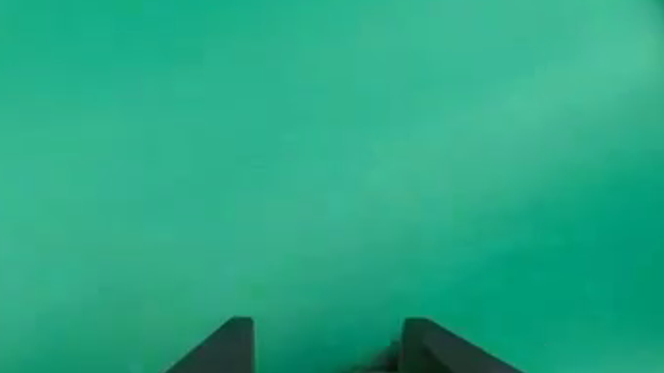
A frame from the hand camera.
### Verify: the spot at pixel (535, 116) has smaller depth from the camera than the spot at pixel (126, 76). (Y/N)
N

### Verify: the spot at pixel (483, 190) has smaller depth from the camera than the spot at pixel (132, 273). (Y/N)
N

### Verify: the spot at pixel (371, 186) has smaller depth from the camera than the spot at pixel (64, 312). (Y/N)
N

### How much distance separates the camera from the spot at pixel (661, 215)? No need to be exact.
37 centimetres

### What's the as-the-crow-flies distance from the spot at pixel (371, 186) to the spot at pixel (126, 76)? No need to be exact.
12 centimetres

